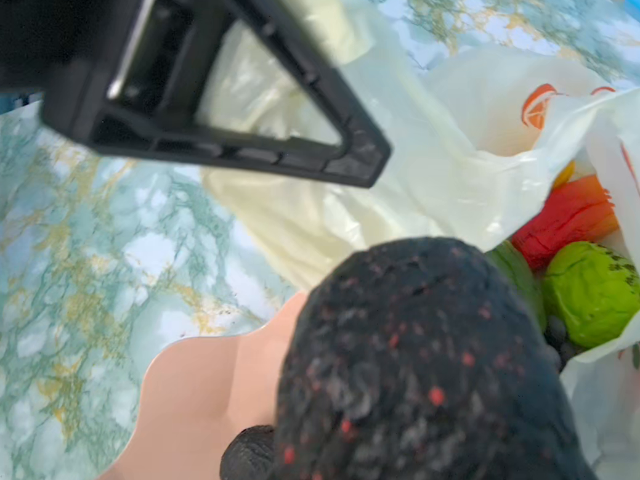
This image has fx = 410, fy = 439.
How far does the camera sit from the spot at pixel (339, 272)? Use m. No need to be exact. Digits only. 0.08
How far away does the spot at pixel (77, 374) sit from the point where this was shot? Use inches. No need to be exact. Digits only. 15
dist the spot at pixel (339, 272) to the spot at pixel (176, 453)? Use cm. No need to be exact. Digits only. 25
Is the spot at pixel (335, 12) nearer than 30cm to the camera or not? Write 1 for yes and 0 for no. 1
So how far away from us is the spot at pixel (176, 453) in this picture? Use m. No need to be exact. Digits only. 0.29
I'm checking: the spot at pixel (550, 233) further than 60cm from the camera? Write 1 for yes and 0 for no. 0
